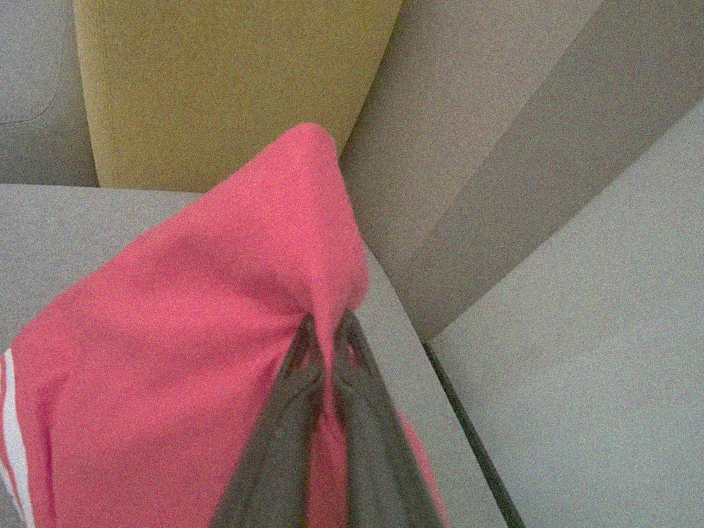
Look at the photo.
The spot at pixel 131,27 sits 30.4 cm from the camera.
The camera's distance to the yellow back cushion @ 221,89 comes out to 36.3 cm.
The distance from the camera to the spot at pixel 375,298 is 38.6 cm.
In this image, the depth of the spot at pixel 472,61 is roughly 36.1 cm.
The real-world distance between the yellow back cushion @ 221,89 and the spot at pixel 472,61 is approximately 24.3 cm.
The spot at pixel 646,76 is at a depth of 32.0 cm.
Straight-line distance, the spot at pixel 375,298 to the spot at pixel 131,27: 33.1 cm.
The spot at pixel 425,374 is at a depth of 34.2 cm.
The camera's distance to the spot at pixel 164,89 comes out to 34.6 cm.
